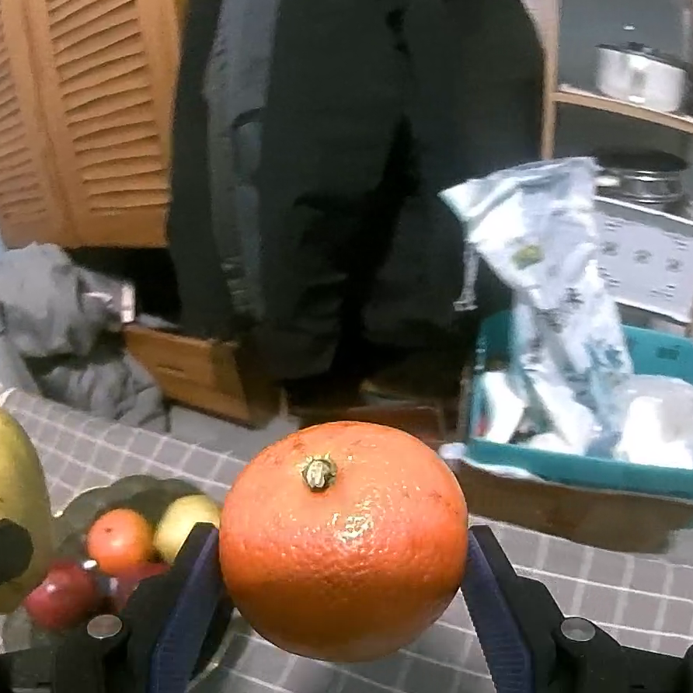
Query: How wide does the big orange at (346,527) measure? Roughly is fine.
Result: 5 cm.
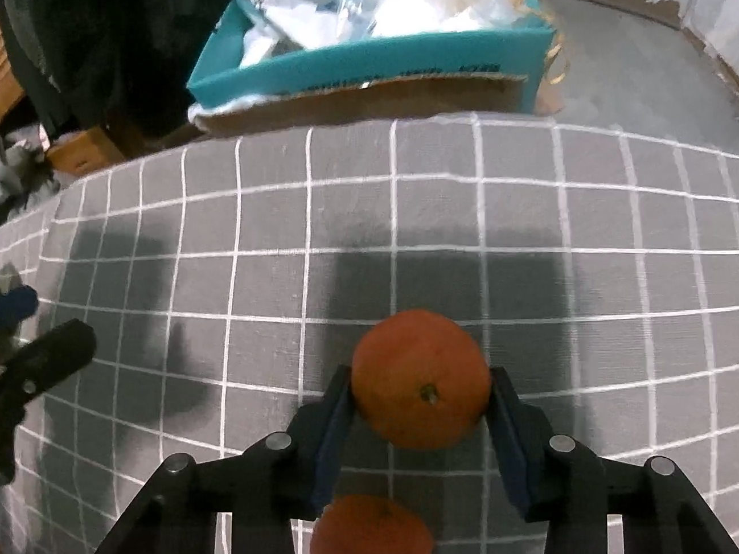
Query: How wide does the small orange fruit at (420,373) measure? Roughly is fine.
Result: 4 cm.
